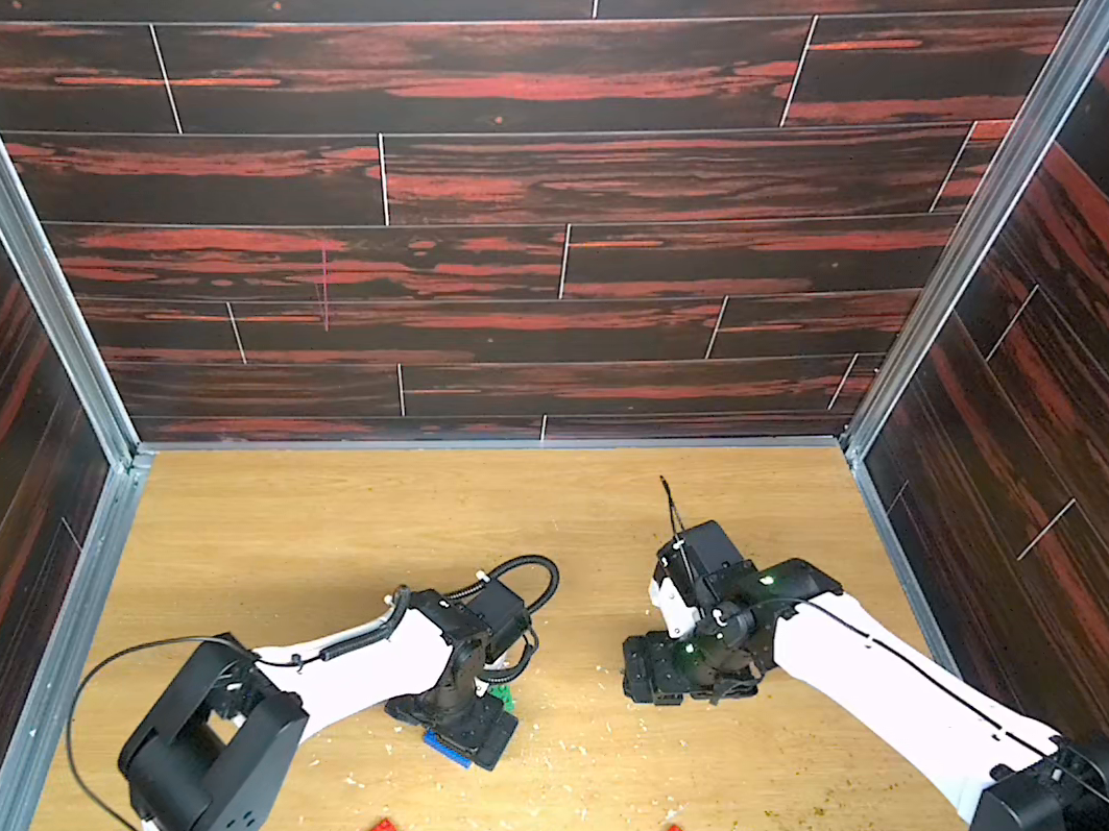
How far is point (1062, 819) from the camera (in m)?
0.422
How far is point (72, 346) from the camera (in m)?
1.075
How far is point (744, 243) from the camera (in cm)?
97.6
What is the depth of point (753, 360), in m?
1.131
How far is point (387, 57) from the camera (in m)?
0.800
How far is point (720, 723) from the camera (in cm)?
92.9
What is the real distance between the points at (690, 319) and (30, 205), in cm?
86.7
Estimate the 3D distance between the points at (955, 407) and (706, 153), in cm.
48.2
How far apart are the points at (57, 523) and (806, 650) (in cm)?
97.9
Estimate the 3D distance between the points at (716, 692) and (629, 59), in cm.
66.3
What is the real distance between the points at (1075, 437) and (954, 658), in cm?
35.0
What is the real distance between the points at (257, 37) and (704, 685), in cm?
79.4
